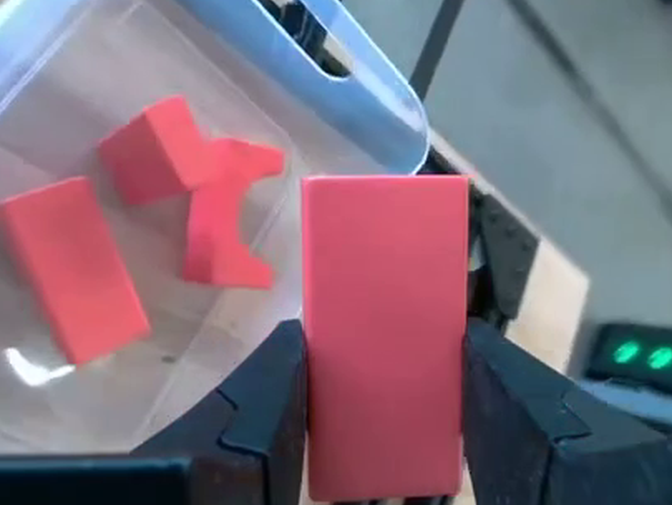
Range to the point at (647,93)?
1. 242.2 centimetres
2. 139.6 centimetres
1.
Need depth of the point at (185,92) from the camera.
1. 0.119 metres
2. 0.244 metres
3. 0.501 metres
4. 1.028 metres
2.
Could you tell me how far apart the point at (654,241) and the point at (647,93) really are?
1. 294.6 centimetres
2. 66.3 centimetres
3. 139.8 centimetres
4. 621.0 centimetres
2.
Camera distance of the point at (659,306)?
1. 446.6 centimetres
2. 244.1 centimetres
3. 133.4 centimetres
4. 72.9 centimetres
2.
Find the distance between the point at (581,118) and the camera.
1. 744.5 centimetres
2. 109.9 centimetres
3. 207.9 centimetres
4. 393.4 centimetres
3.
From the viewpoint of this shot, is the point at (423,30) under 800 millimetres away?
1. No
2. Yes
1.
